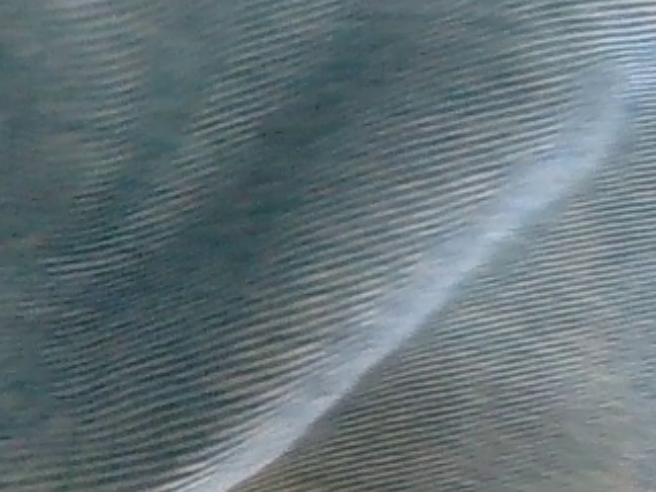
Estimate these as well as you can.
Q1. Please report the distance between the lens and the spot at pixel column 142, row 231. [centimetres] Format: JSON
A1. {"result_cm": 10.0}

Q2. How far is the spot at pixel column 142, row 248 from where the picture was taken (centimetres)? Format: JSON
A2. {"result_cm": 10.0}

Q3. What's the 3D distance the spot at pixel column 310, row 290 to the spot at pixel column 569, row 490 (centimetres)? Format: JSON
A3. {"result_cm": 5.7}

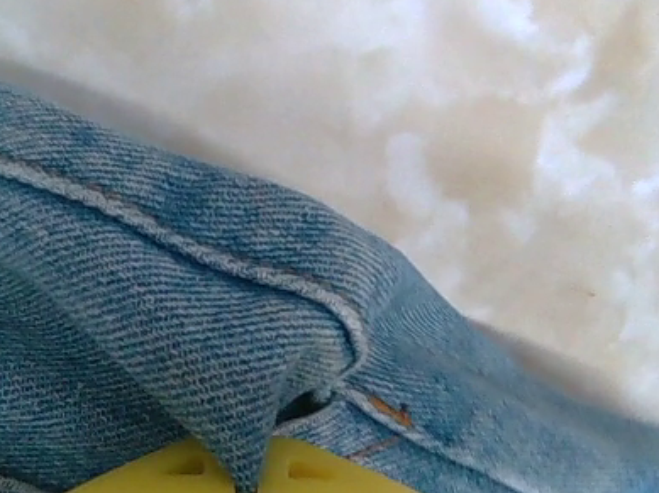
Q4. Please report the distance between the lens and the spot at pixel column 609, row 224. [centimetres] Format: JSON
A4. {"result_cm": 22.4}

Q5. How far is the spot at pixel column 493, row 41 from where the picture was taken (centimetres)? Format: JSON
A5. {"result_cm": 20.1}

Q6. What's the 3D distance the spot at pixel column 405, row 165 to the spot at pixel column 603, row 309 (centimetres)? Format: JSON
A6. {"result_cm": 8.5}

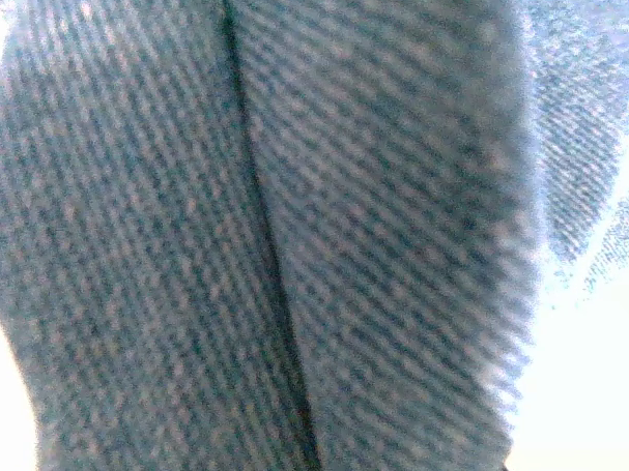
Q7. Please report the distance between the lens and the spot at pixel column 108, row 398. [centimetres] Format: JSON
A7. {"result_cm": 6.4}

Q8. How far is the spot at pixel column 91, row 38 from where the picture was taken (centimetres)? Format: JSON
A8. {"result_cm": 6.2}

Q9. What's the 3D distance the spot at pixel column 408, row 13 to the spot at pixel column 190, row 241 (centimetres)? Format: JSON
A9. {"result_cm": 4.6}

